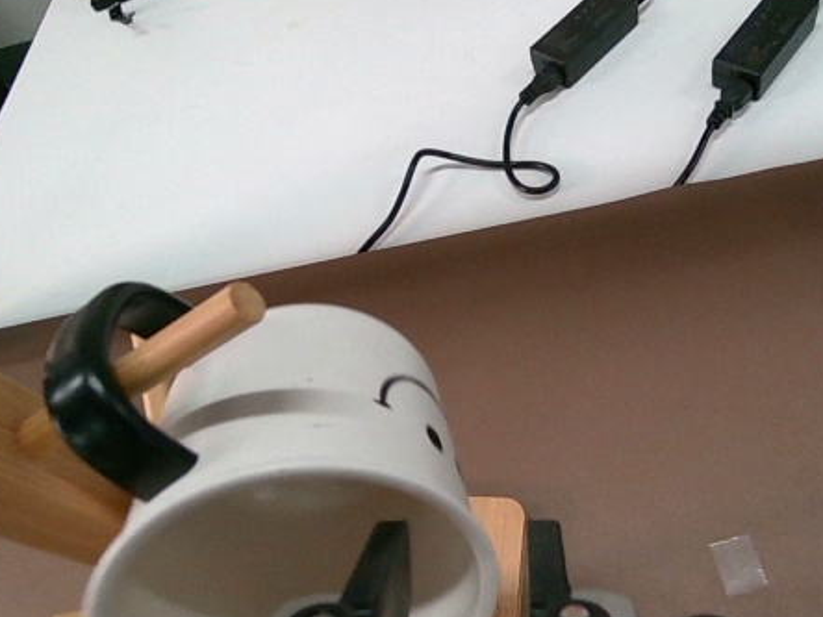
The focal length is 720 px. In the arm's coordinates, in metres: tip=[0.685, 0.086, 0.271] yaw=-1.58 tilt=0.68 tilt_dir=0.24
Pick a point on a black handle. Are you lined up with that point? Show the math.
Black handle: pixel (106, 401)
Spot straight below the gripper: (474, 569)
Offset right in the image ≈ -0.062 m
Offset up in the image ≈ 0.024 m
Image right, in the arm's axes = (cos(yaw), sin(yaw)) = (cos(-1.58), sin(-1.58)) = (-0.009, -1.000)
Image up, in the arm's axes = (-sin(yaw), cos(yaw)) = (1.000, -0.009)
Move = offset right × image right + offset up × image up = -0.062 × (-0.009, -1.000) + 0.024 × (1.000, -0.009) = (0.025, 0.062) m
New position = tip + move = (0.685, 0.086) + (0.025, 0.062) = (0.710, 0.148) m
Length of the move = √(0.025² + 0.062²) = 0.067 m
Lined up (within 0.02 m)? 0.067 ≥ 0.02, so no
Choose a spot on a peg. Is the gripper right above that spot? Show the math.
Peg: pixel (173, 351)
Spot straight below the gripper: (474, 569)
Offset right in the image ≈ -0.055 m
Offset up in the image ≈ 0.038 m
Image right, in the arm's axes = (cos(yaw), sin(yaw)) = (cos(-1.58), sin(-1.58)) = (-0.009, -1.000)
Image up, in the arm's axes = (-sin(yaw), cos(yaw)) = (1.000, -0.009)
Move = offset right × image right + offset up × image up = -0.055 × (-0.009, -1.000) + 0.038 × (1.000, -0.009) = (0.038, 0.055) m
New position = tip + move = (0.685, 0.086) + (0.038, 0.055) = (0.723, 0.141) m
Length of the move = √(0.038² + 0.055²) = 0.067 m
Lined up (within 0.02 m)? 0.067 ≥ 0.02, so no
